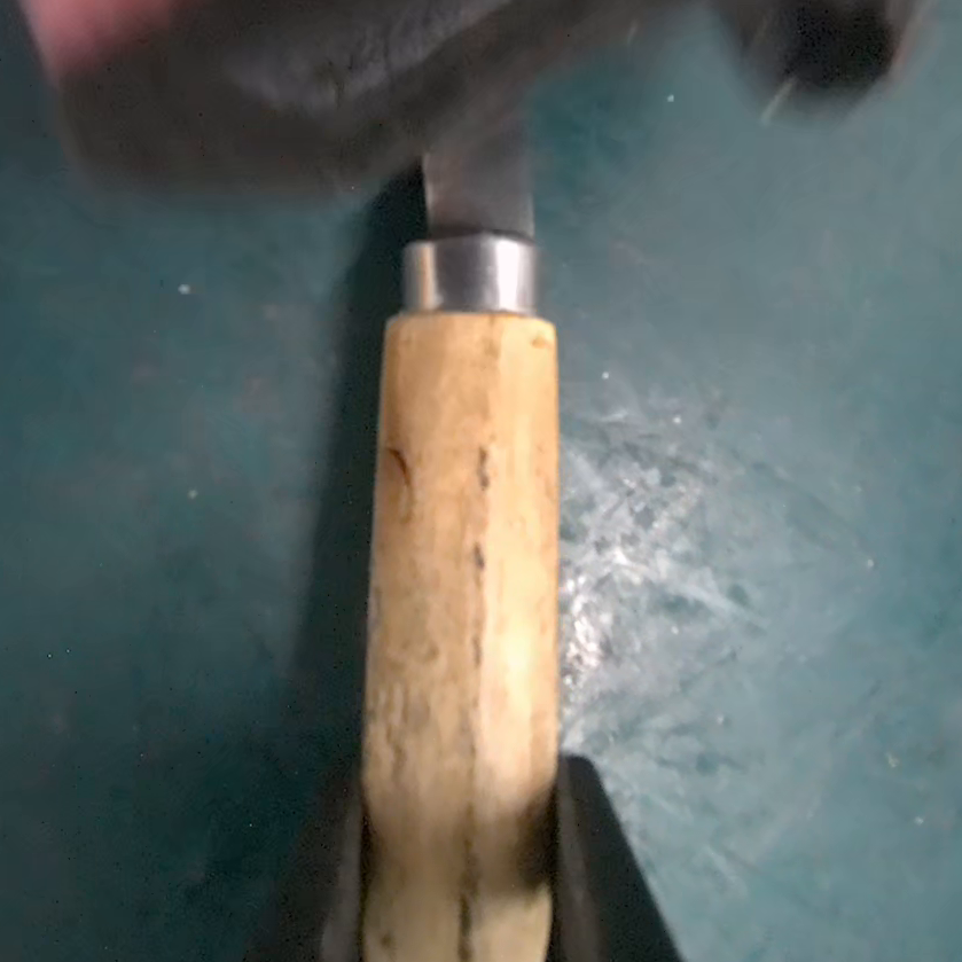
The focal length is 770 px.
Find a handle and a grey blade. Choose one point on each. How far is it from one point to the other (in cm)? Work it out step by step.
Handle: pixel (466, 521), depth ≈ 7.7 cm
Grey blade: pixel (466, 195), depth ≈ 9.0 cm
Difference across the image ≈ 3.4 cm
Depth difference = 9.0 − 7.7 = 1.3 cm
Distance = √(difference across the image² + depth difference²) = √(3.4² + 1.3²) = 3.6 cm
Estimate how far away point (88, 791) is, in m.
0.088
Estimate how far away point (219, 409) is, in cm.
9.3
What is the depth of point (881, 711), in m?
0.115
